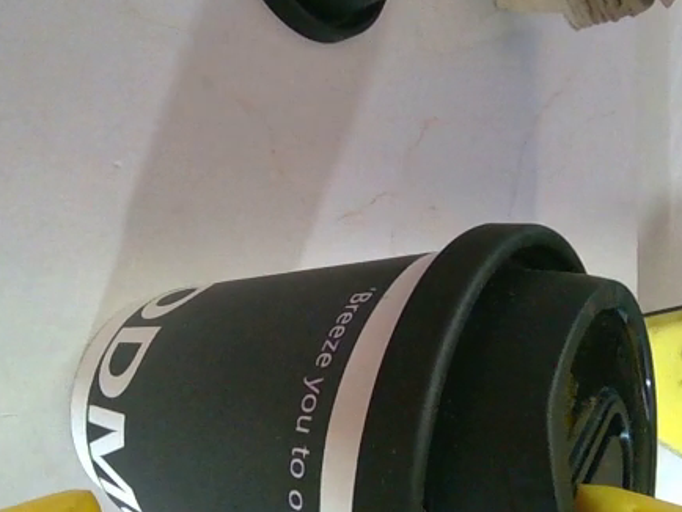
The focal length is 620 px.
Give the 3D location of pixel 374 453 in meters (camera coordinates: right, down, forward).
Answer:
(0.004, 0.026, 0.081)

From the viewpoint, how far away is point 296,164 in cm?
22.4

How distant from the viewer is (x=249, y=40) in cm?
20.6

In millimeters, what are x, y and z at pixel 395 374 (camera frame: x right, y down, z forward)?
(7, 16, 84)

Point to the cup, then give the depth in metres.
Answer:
(335, 434), 0.086 metres

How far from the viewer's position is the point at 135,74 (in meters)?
0.172

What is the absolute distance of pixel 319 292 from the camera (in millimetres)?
111

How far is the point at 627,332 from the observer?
0.364 ft

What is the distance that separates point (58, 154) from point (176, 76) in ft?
0.152

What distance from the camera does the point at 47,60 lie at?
0.499 feet

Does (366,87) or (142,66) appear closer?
(142,66)

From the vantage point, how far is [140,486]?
12.2cm

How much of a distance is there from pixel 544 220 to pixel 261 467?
14.19 inches

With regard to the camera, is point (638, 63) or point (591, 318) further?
point (638, 63)

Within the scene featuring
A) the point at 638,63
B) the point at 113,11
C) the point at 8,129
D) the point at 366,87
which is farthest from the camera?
the point at 638,63

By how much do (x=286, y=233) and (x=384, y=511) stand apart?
149 millimetres

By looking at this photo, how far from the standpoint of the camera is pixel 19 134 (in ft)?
0.478

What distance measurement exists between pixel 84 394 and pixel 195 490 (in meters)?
0.054
